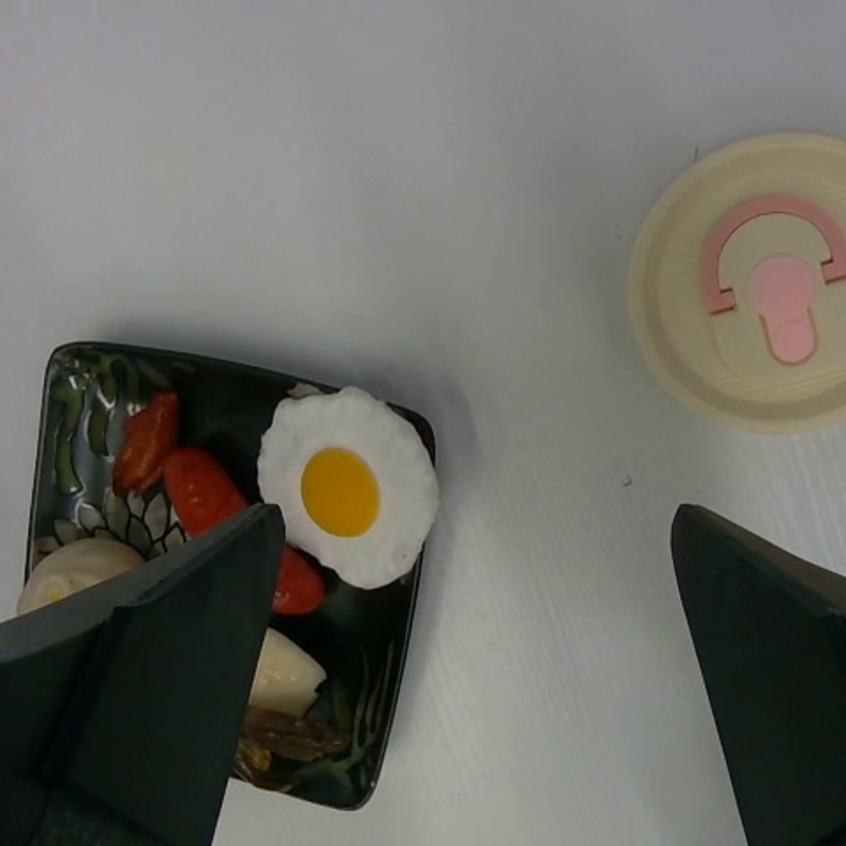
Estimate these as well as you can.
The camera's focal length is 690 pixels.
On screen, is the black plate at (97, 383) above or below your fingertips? above
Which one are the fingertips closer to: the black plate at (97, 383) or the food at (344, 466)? food
